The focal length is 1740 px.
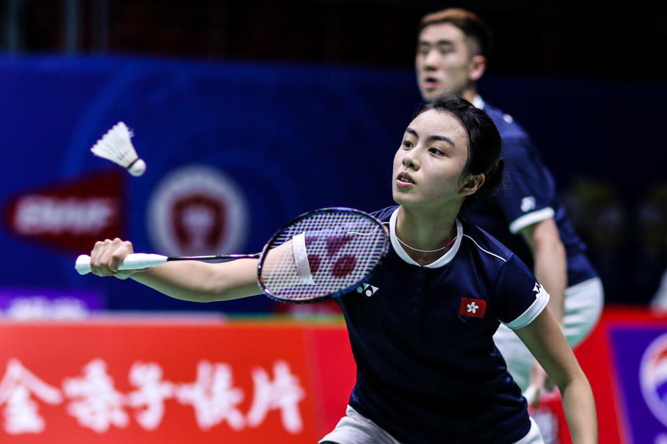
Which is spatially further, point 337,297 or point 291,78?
point 291,78

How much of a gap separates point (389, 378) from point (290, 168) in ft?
38.0

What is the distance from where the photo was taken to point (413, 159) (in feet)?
15.7

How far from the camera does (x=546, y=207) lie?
22.6ft

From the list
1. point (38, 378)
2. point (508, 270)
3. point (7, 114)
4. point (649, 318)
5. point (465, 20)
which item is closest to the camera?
point (508, 270)

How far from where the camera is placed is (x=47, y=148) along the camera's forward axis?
15984 mm

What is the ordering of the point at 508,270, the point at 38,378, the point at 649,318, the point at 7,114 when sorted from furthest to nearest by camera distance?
the point at 7,114 > the point at 649,318 > the point at 38,378 > the point at 508,270

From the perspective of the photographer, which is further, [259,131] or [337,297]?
[259,131]

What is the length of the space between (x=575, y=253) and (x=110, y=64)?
9.12 m

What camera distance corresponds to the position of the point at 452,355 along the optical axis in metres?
4.90

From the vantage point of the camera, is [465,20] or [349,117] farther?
[349,117]

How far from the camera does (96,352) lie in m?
9.98

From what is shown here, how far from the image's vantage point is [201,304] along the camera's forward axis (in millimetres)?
17031

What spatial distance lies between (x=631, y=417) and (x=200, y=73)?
6889 mm

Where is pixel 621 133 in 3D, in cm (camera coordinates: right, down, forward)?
(293, -90, 1769)

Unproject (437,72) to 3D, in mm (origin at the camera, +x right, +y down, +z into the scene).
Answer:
(436, -628, 7297)

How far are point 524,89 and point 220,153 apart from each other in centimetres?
312

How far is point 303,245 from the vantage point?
4945mm

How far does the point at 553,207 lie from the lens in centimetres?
719

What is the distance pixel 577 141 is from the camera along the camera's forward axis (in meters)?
17.6

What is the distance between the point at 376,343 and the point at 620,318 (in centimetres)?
696

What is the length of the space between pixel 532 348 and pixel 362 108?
11.7m

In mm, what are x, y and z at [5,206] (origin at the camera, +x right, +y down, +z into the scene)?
(-2979, -142, 15820)
